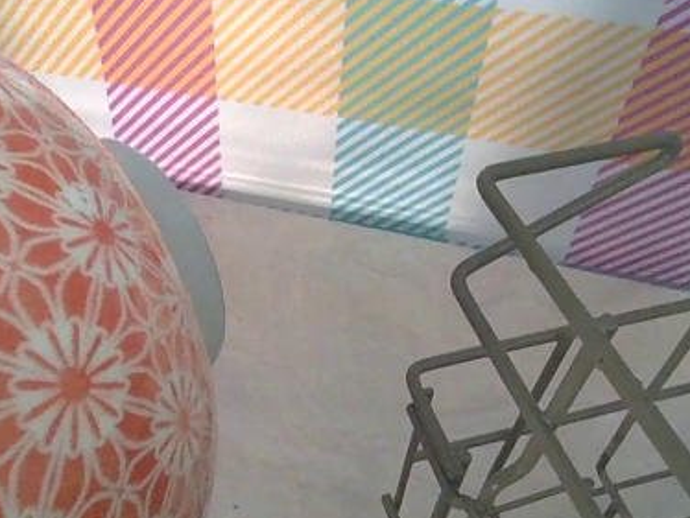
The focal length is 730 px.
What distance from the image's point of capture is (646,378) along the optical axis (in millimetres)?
462

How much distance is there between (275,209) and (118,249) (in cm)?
49.4

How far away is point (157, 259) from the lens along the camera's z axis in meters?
0.087

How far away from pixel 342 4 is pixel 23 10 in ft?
0.752

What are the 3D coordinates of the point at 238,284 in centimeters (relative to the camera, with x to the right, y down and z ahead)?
(-7.4, 1.8, 49.7)

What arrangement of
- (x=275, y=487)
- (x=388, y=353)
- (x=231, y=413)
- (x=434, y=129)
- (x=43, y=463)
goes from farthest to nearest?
(x=434, y=129), (x=388, y=353), (x=231, y=413), (x=275, y=487), (x=43, y=463)

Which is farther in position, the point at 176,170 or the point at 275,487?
the point at 176,170

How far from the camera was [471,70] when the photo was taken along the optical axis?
1.540 ft

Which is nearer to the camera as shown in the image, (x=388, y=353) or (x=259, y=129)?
(x=388, y=353)

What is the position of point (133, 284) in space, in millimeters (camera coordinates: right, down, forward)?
(-23, 3, 78)

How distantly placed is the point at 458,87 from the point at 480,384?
18.7 centimetres

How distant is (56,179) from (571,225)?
0.490 m

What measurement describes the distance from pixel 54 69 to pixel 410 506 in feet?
1.305

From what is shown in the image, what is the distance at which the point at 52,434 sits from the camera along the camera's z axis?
64 millimetres

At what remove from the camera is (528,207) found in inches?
20.69

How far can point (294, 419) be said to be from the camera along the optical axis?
0.421m

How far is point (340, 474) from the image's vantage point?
1.302 ft

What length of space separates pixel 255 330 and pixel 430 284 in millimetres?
127

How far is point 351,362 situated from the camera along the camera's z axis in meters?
0.455

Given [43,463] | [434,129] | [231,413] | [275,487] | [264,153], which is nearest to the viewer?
[43,463]

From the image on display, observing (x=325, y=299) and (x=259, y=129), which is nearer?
(x=325, y=299)

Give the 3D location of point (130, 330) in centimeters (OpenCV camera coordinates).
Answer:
(-2.3, 0.8, 7.6)

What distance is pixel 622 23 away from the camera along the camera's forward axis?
43.4cm
